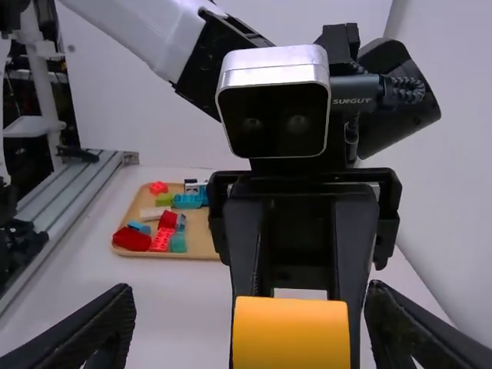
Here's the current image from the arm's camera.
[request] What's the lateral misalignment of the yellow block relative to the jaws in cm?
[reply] 1 cm right to line up with the yellow block.
